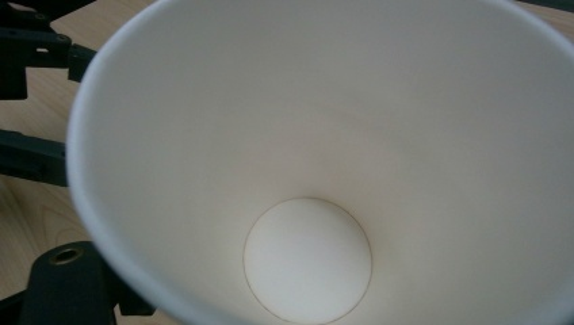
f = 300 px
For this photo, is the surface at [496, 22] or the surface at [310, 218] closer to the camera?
The surface at [496, 22] sits closer.
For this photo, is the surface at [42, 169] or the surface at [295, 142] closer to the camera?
The surface at [295, 142] sits closer.
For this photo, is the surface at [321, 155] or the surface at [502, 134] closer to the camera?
The surface at [502, 134] sits closer.
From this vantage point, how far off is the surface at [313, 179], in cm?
12.7 centimetres, roughly.
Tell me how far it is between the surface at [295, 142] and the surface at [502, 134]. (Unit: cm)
My estimate is 6.2 centimetres.
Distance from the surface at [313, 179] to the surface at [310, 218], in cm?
It's about 2.1 centimetres.
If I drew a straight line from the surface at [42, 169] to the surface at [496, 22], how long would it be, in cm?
Estimated: 17.6 centimetres.
